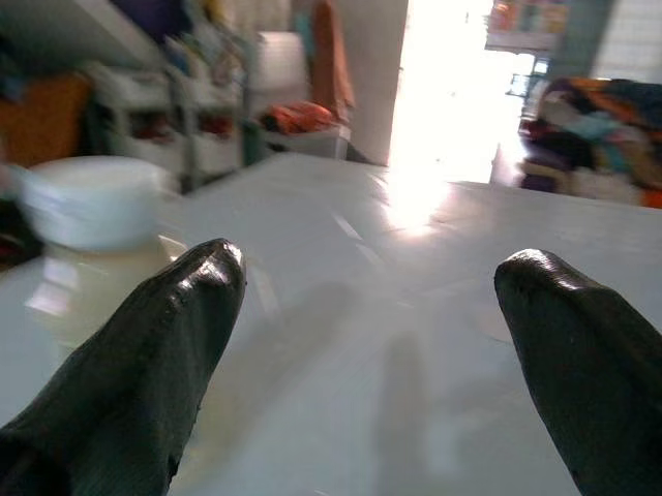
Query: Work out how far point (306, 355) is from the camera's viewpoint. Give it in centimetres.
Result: 24.4
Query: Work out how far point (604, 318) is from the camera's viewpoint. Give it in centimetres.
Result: 6.9
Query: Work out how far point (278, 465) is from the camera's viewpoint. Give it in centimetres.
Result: 17.8
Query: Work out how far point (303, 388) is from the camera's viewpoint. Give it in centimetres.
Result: 22.0
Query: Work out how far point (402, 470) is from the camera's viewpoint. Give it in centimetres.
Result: 18.1
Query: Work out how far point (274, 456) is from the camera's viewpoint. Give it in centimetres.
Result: 18.2
